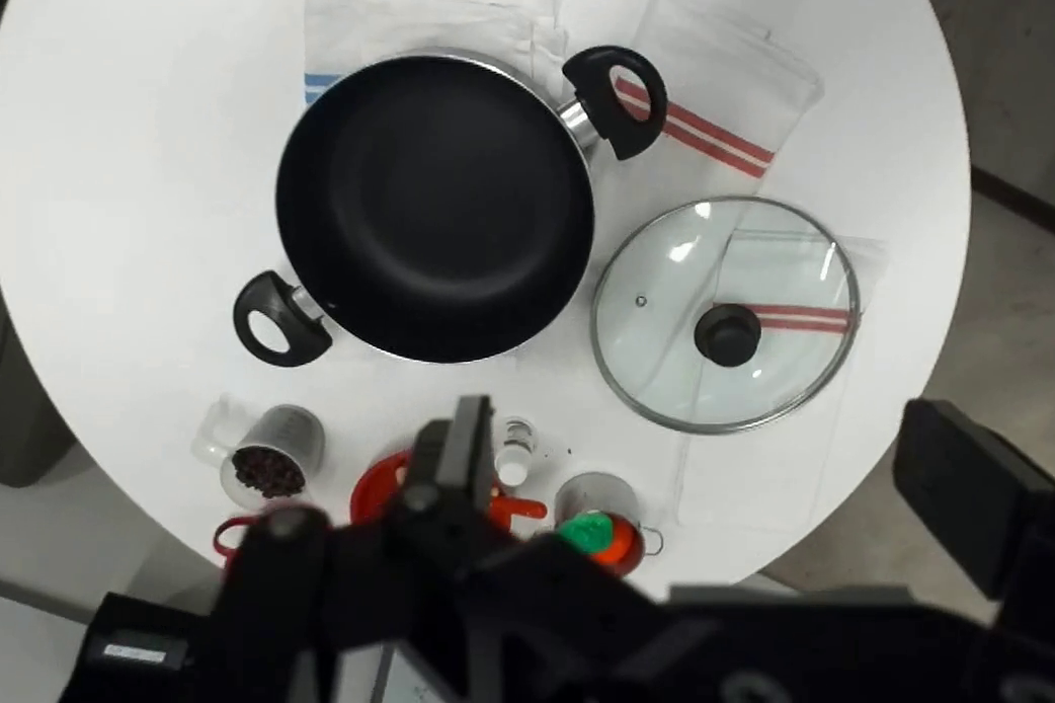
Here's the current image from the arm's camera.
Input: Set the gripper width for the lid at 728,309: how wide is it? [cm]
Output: 25.1
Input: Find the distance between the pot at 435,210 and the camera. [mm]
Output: 674
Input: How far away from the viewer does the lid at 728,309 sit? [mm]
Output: 697
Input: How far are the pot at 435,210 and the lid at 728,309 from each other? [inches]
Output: 11.3
